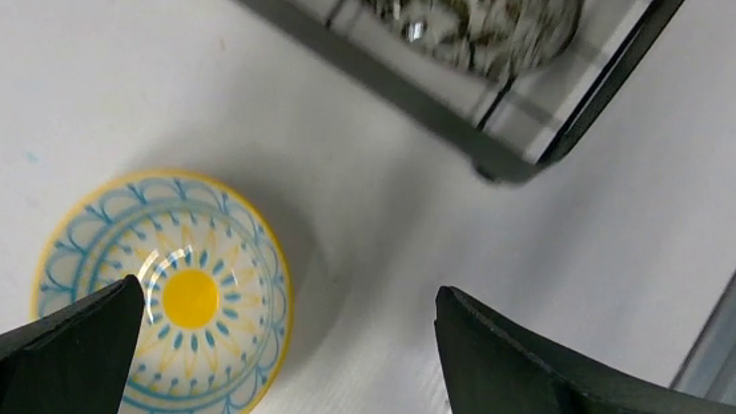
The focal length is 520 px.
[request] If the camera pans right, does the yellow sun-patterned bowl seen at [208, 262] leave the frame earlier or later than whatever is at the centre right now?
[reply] earlier
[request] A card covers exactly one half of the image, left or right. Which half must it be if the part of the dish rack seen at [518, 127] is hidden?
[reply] right
